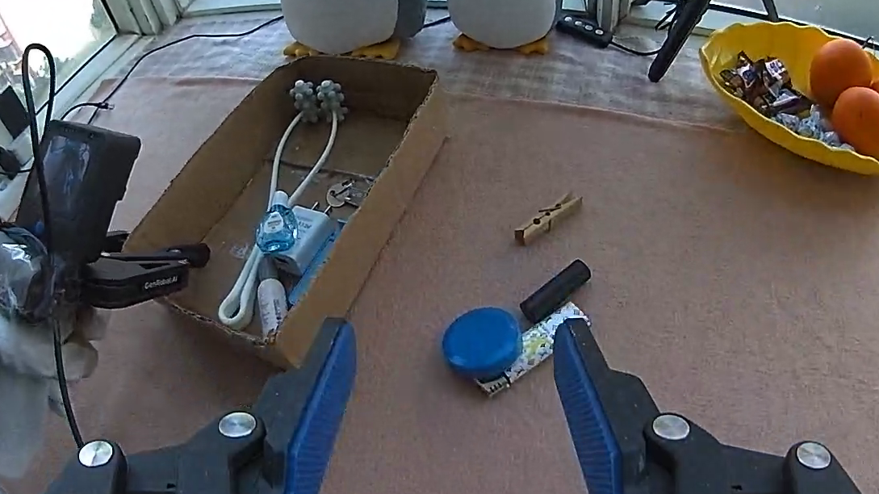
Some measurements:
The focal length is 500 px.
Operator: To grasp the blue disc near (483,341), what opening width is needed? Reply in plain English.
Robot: My estimate is 1.9 inches.
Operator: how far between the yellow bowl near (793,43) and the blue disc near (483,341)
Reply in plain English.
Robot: roughly 18.4 inches
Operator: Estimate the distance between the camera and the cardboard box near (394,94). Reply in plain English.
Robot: The cardboard box near (394,94) sits about 17.2 inches away.
